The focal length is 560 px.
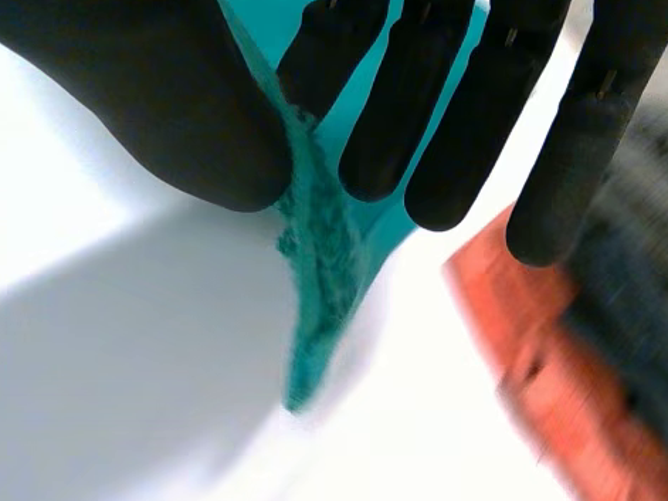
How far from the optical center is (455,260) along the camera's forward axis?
0.31 m

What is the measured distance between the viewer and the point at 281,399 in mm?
244

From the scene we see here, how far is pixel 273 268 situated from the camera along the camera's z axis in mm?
260

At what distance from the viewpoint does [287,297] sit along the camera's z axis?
259 millimetres

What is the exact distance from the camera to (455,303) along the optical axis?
0.30 metres

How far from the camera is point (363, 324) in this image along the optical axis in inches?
10.81

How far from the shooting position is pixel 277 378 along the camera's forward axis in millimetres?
246
